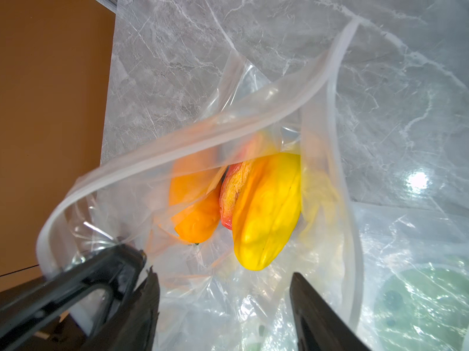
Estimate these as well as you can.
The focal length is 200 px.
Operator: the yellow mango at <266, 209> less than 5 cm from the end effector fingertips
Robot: No
